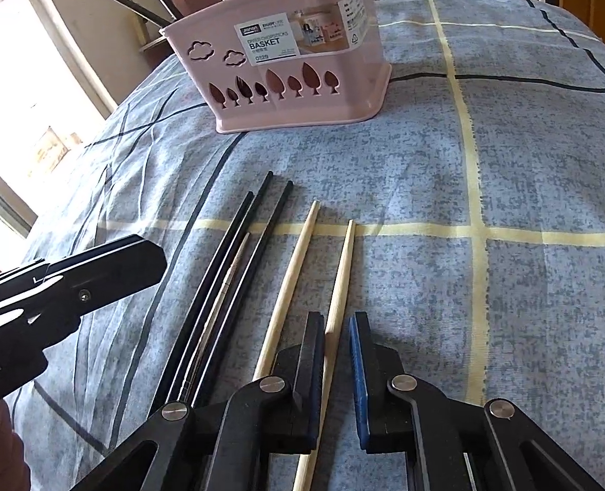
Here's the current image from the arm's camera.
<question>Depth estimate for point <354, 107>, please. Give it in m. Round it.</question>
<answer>0.20 metres.</answer>
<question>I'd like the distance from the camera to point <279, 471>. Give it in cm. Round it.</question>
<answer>Estimated at 10 centimetres.</answer>
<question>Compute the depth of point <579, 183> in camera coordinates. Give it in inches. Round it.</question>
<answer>Around 5 inches.</answer>
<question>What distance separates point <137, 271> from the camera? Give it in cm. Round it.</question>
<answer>Around 12 centimetres.</answer>
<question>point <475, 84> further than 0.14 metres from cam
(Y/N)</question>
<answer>Y.</answer>
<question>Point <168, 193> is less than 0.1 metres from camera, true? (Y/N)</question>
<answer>N.</answer>
